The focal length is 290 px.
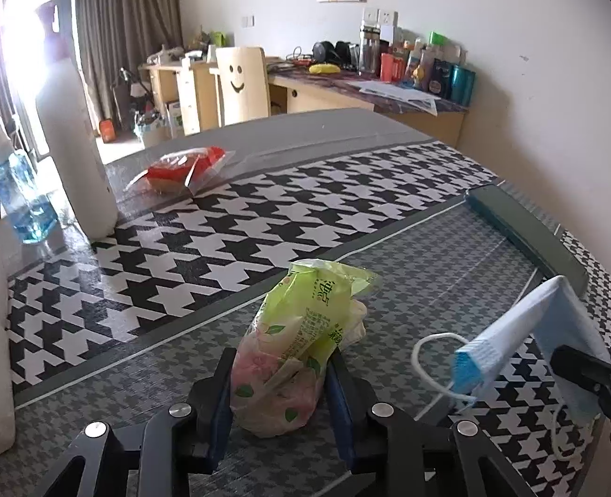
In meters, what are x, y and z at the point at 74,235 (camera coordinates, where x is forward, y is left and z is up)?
(0.192, 0.197, 0.017)

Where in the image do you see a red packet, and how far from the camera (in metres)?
(184, 170), 0.227 metres

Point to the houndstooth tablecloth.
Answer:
[194, 245]

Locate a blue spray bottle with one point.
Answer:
(22,198)

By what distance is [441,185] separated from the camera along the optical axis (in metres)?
0.290

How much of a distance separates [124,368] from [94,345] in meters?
0.028

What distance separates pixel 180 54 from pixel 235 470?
289.2cm

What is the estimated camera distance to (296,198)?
23.8cm

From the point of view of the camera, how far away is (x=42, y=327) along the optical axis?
125mm

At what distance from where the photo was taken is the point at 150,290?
6.18 inches

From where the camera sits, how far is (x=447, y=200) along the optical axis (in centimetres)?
26.6

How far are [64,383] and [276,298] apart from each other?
0.129m

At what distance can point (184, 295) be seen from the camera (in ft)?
0.516

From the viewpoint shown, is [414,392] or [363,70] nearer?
[414,392]

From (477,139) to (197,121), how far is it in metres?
1.463

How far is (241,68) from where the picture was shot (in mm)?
859

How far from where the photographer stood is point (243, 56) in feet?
2.673

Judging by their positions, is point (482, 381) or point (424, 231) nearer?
point (482, 381)

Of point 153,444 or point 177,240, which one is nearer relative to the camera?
point 153,444

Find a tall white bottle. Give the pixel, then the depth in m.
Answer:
[74, 151], 0.142 m

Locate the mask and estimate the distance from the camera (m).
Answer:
(526,324), 0.100 m

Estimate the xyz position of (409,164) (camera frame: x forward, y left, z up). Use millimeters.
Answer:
(319, -123, 101)
